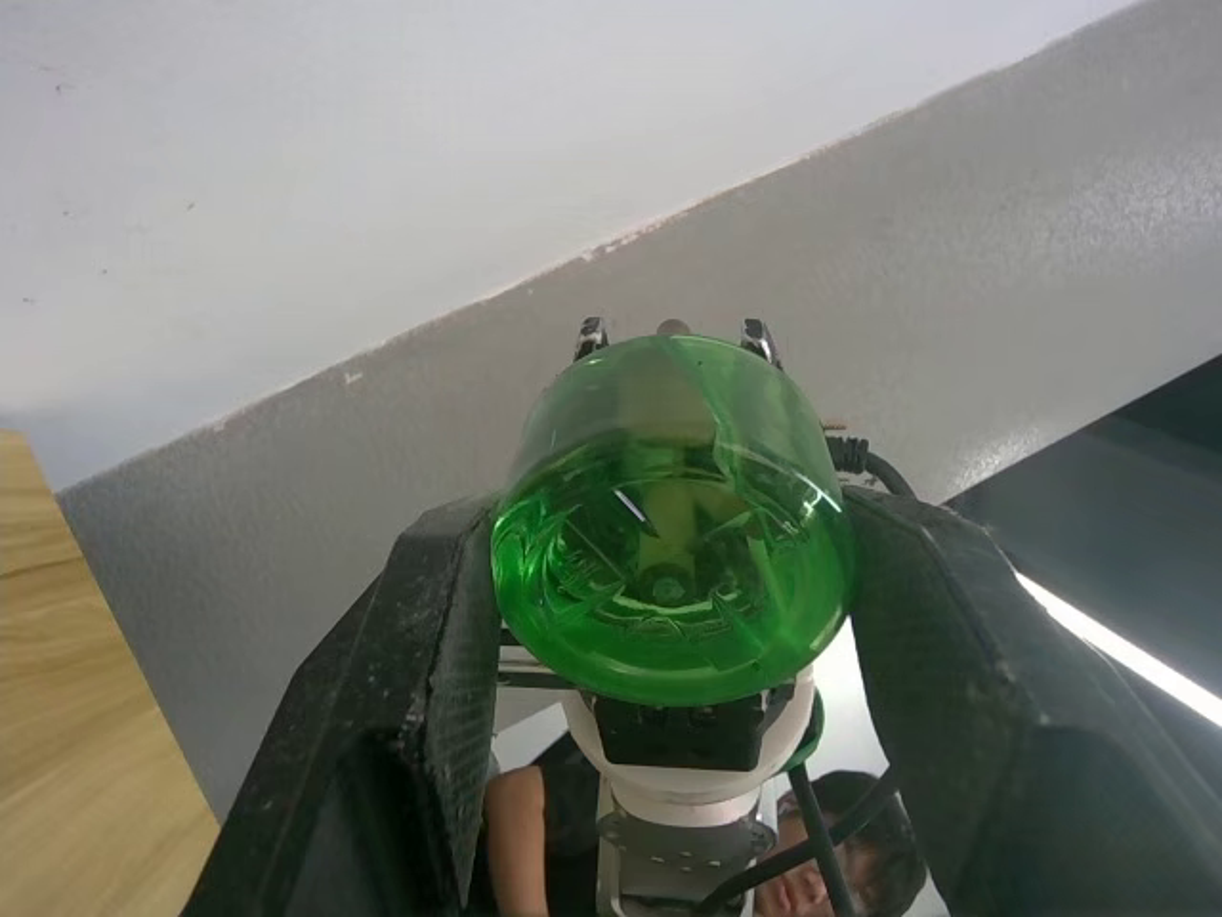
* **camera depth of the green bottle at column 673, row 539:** 9.0 centimetres
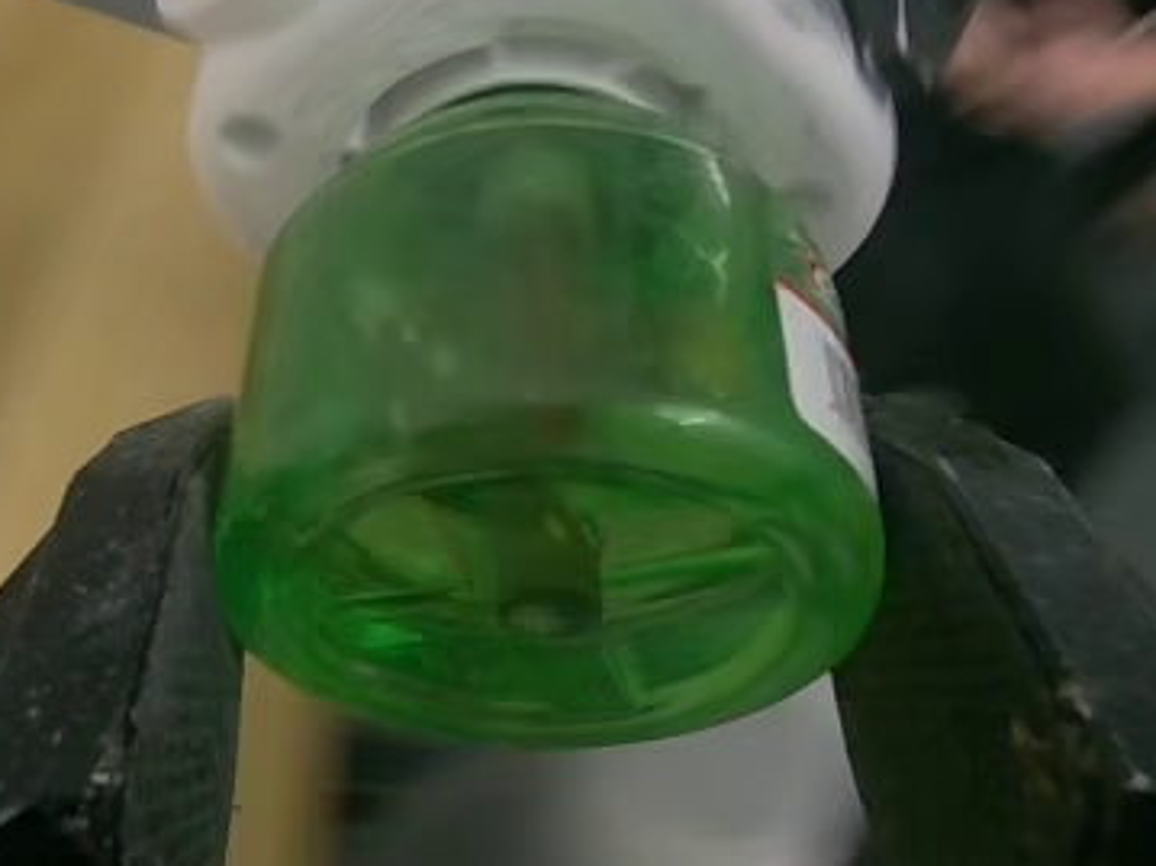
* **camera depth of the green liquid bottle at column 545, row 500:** 7.2 centimetres
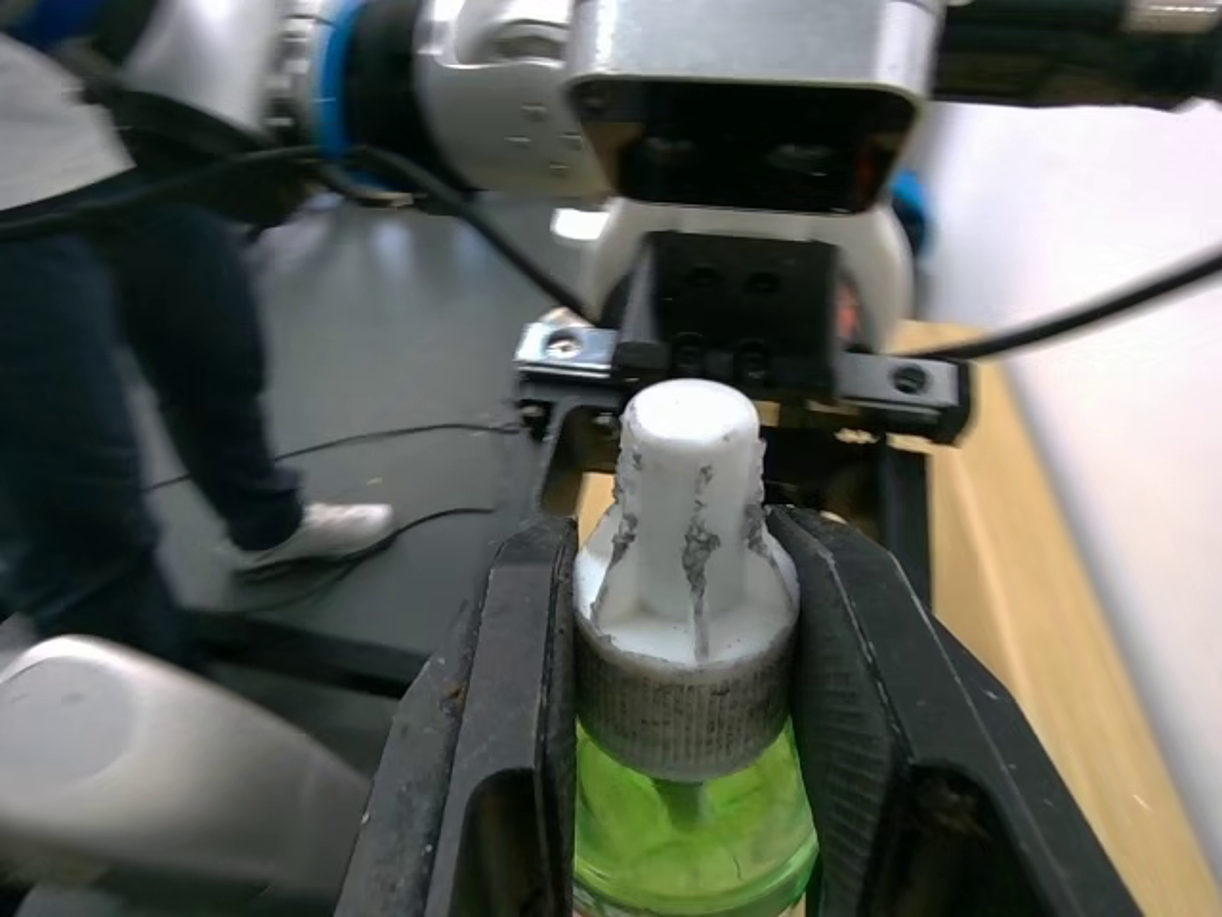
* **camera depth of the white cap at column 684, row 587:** 7.7 centimetres
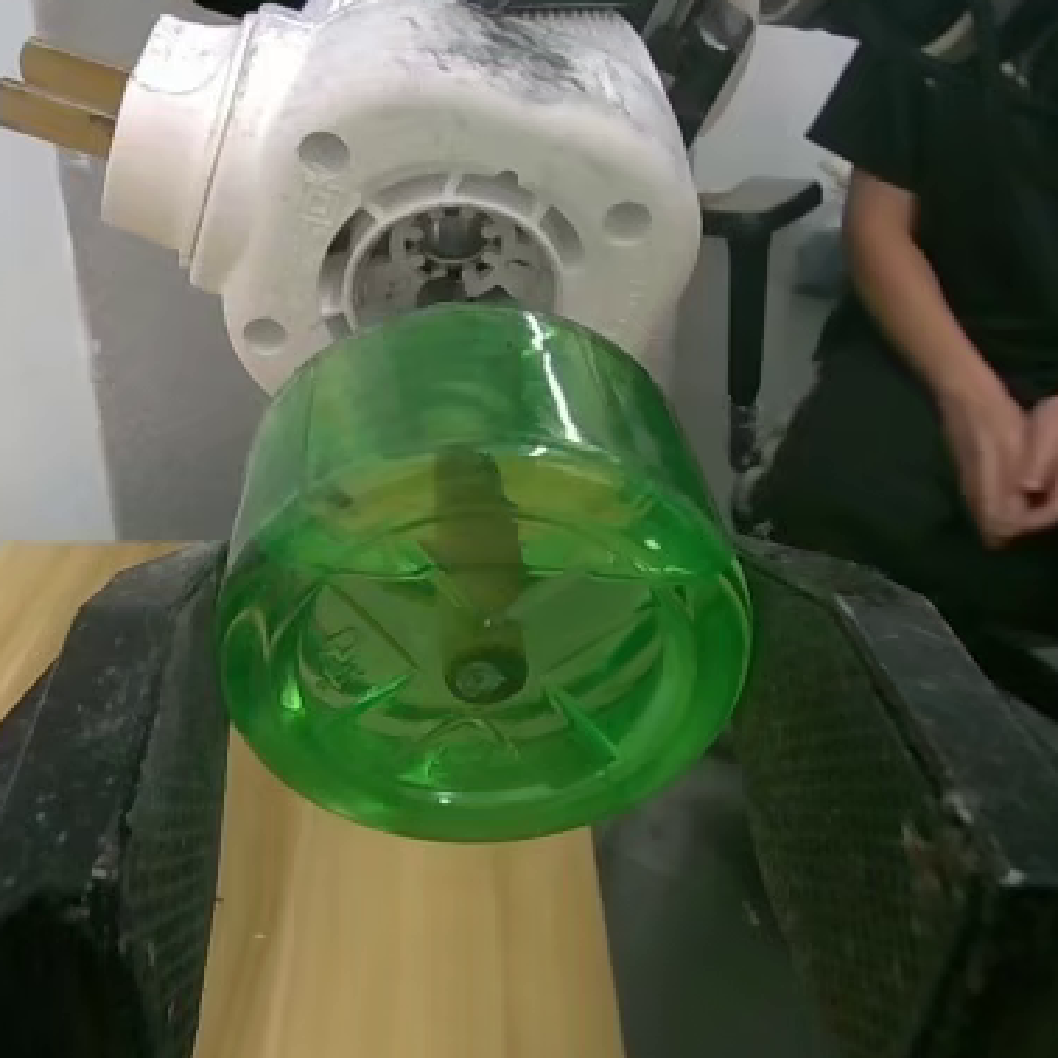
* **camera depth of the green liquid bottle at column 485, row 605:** 8.8 centimetres
